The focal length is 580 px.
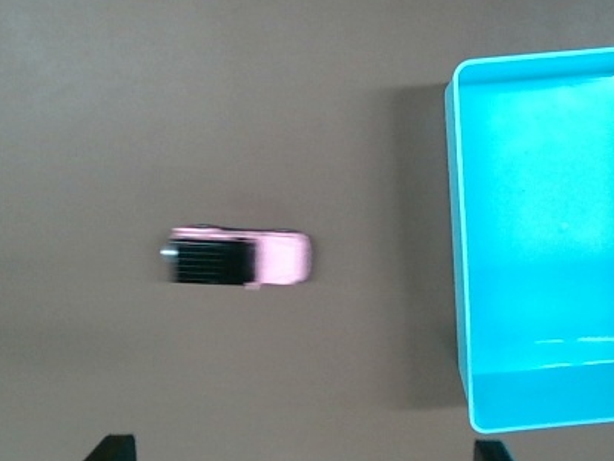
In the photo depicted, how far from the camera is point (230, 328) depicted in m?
0.597

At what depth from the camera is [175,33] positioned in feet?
1.809

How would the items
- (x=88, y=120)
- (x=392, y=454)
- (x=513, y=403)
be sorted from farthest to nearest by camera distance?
(x=392, y=454)
(x=88, y=120)
(x=513, y=403)

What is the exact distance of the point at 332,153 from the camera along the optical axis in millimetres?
561

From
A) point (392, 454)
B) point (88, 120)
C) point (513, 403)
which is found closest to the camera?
point (513, 403)

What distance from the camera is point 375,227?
0.570 metres

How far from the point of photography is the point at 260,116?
1.835 feet

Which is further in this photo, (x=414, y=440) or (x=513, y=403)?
(x=414, y=440)

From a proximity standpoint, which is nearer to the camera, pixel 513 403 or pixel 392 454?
pixel 513 403

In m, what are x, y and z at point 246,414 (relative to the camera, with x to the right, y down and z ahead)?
(-0.063, 0.196, 0.612)

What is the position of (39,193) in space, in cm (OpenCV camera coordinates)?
(-26.4, -3.6, 58.7)

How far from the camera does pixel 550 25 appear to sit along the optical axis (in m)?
0.526

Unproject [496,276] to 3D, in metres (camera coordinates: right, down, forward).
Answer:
(0.191, 0.046, 0.566)

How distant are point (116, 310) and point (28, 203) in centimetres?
13.6

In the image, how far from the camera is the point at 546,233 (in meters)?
0.555

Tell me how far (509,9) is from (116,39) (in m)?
0.370

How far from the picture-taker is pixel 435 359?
588 mm

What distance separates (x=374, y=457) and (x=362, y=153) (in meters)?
0.325

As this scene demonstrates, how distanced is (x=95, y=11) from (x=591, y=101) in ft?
1.563

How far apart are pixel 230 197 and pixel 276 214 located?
4.8 centimetres

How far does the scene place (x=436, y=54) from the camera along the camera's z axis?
538 millimetres

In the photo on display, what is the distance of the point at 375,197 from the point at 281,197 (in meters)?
0.094

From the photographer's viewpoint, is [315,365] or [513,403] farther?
[315,365]
